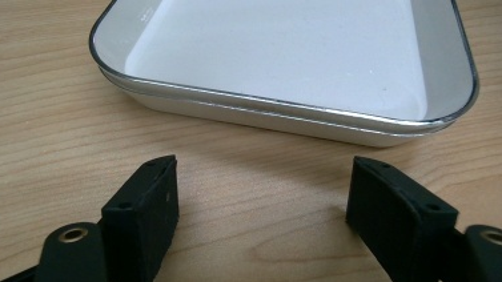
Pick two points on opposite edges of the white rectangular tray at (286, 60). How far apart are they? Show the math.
Actual size ≈ 14.5 cm
Edges: (103, 73), (476, 73)
Apparent size = 476 − 103 = 373 px
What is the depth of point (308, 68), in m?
0.146
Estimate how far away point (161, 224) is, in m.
0.079
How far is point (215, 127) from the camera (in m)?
0.134
